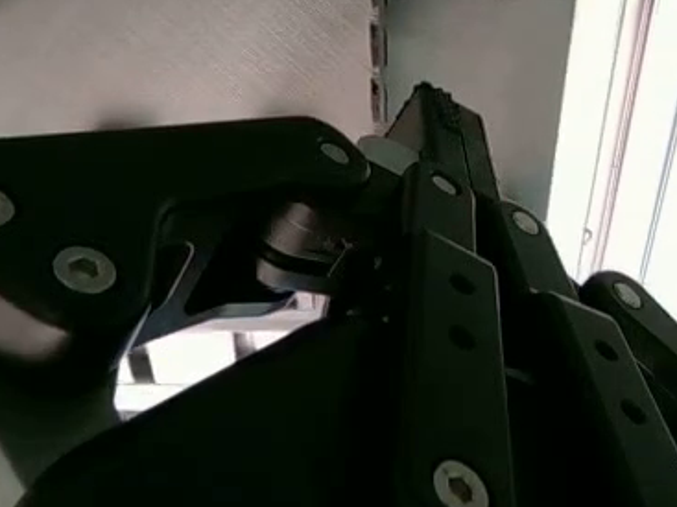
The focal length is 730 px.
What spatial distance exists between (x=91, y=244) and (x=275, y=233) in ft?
0.113

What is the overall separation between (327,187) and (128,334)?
0.042 metres

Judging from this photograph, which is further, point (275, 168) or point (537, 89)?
point (537, 89)

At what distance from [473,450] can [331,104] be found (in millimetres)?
145

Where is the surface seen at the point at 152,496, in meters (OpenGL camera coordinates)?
(-0.016, -0.020, -0.064)

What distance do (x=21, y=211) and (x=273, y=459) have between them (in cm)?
3.9

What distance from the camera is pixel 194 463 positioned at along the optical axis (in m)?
0.068

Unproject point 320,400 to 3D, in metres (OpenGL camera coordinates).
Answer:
(-0.002, -0.015, -0.080)

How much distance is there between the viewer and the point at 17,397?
77 millimetres

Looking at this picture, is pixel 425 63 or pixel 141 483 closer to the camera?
pixel 141 483

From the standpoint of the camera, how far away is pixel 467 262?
101mm

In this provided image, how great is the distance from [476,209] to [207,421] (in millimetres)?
73

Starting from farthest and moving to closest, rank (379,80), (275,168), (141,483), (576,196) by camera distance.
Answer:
(576,196) > (379,80) > (275,168) > (141,483)

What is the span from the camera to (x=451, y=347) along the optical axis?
84mm

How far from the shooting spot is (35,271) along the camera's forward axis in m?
0.077

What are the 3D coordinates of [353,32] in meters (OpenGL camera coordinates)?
(0.004, 0.059, -0.190)

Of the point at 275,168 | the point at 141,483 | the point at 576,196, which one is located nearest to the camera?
the point at 141,483

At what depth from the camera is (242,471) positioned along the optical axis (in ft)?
0.228

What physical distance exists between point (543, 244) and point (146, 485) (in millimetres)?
81

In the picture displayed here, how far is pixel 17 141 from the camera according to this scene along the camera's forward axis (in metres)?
0.089

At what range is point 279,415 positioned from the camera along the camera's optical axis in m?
0.076

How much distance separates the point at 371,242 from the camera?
0.115 meters

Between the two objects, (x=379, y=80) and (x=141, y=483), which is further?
(x=379, y=80)
